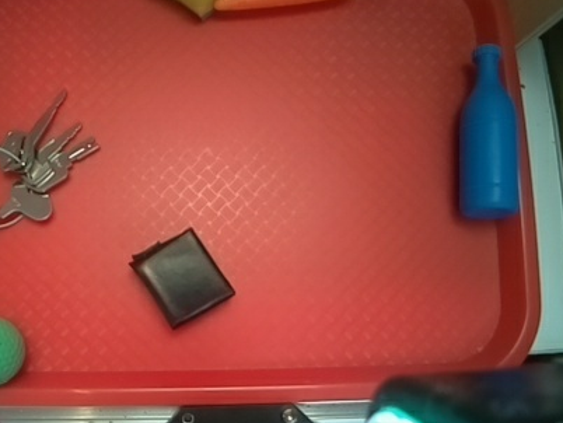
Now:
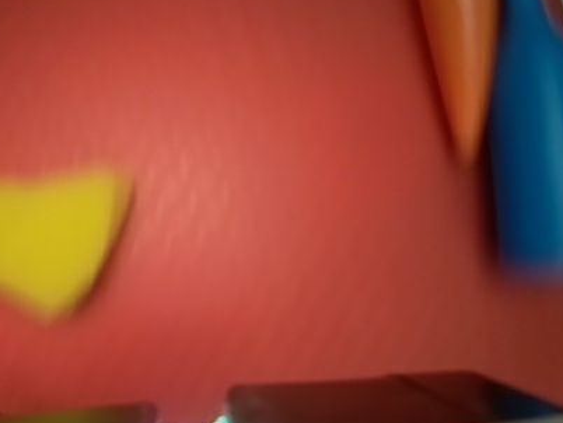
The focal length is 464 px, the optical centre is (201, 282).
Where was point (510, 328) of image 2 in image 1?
[464, 253]
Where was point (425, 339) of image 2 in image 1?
[413, 245]
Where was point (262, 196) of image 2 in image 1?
[339, 148]
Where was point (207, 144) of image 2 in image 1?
[317, 116]
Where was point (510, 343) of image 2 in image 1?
[463, 262]
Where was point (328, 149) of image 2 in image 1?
[379, 133]
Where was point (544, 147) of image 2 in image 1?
[490, 147]
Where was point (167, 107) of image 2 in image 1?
[300, 93]
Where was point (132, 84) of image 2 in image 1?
[285, 78]
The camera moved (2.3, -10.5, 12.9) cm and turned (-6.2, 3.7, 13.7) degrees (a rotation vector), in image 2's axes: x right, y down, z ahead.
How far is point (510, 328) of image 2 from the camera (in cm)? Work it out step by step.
Match in image 1: (464, 253)
Lens distortion: too large to triangulate
Depth by eye: about 16.7 cm
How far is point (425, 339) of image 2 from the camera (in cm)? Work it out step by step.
Match in image 1: (413, 245)
Lens distortion: small
With the camera's turn undone = (413, 245) rotated by (6.2, -3.7, -13.7) degrees = (361, 150)
Disparity in y = 150 - 339 = -189 px
Pixels from centre = 150 - 282 = -132 px
Depth = (focal length * move down - pixels from centre * move ahead) / disparity = (464 * (-10.5) - (-132) * 12.9) / (-189) = (-4872 - (-1702.8)) / (-189) = -3169.2 / (-189) = 16.8 cm
